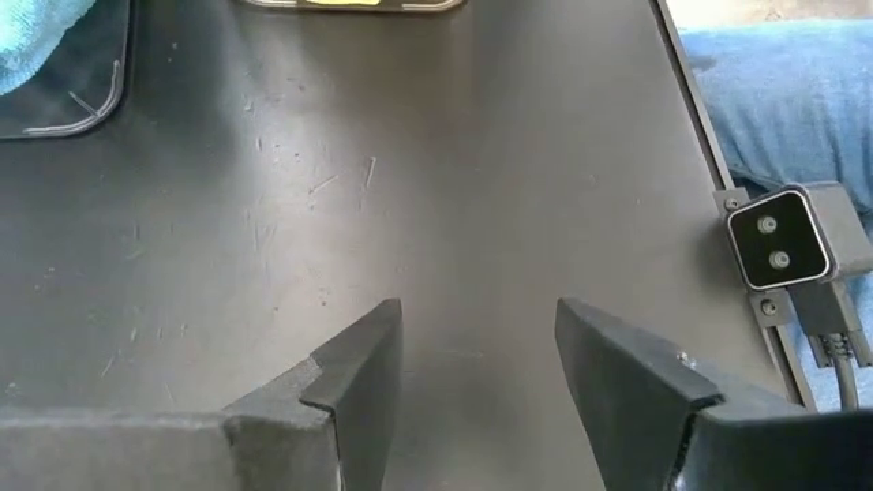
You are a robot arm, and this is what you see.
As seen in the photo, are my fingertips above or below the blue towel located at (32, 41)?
below
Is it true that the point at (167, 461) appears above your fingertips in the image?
no
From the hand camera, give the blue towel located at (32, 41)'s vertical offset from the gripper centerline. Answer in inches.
3.0 in up
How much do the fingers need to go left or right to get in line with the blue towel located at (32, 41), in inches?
7.4 in to the left
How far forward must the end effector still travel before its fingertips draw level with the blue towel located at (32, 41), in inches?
~4.4 in
